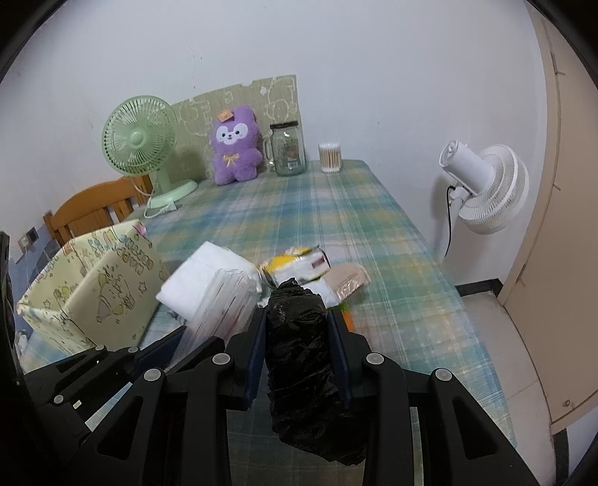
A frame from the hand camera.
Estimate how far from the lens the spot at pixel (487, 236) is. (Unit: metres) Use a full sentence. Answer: The distance from the camera to the spot at pixel (487, 236) is 0.766m.
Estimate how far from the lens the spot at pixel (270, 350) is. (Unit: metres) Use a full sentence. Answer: The distance from the camera to the spot at pixel (270, 350) is 0.110m.
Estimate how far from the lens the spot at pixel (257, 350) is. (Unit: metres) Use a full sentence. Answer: The distance from the camera to the spot at pixel (257, 350) is 0.087m.
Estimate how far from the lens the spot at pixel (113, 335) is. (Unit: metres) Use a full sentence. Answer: The distance from the camera to the spot at pixel (113, 335) is 0.159m.
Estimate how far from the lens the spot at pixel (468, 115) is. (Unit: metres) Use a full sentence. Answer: The distance from the camera to the spot at pixel (468, 115) is 0.495m.
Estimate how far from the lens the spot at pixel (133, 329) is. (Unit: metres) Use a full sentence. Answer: The distance from the camera to the spot at pixel (133, 329) is 0.191m.
